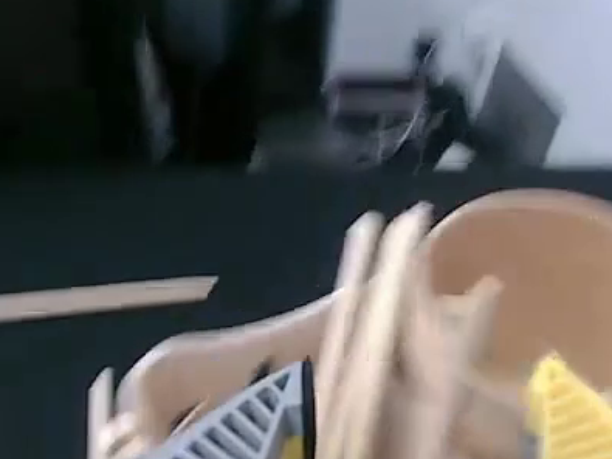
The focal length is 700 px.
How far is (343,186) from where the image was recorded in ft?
1.63

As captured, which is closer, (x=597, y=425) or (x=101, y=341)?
(x=597, y=425)

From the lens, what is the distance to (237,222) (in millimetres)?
460

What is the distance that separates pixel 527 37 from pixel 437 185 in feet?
3.05

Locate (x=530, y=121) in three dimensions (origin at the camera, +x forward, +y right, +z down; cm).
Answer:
(132.2, 42.6, -20.4)

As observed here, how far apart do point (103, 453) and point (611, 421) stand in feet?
0.91

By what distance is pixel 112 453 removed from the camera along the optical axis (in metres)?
0.33

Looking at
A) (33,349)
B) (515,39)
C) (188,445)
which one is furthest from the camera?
(515,39)

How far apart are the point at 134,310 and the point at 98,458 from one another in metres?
0.09

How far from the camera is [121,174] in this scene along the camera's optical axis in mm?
485

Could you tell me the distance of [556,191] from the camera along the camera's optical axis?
51.8 centimetres

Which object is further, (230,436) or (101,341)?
(101,341)

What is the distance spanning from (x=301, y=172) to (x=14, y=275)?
0.20 m

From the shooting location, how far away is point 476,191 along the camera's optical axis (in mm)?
506

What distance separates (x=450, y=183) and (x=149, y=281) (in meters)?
0.23

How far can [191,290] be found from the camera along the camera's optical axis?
41.3 centimetres

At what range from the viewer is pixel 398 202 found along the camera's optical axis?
490 mm

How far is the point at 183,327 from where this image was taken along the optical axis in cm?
39.2

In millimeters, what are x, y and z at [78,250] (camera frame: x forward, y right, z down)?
(430, -135, 13)

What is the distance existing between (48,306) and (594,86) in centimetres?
99.6

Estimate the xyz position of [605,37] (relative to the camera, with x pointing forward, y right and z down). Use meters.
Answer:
(1.099, 0.472, -0.302)

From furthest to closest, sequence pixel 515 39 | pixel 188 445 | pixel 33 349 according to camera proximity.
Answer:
pixel 515 39 > pixel 33 349 > pixel 188 445
